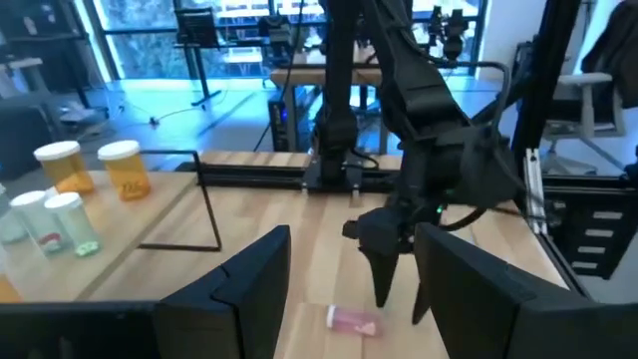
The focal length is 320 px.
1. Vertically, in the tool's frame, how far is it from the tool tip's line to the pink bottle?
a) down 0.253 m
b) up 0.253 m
a
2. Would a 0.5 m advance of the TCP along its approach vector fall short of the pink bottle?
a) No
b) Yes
a
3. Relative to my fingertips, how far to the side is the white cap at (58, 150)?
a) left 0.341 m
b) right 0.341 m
a
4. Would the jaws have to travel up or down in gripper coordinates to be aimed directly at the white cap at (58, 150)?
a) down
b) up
a
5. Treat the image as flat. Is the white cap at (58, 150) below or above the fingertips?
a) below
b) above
b
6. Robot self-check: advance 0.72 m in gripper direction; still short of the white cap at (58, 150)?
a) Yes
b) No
b
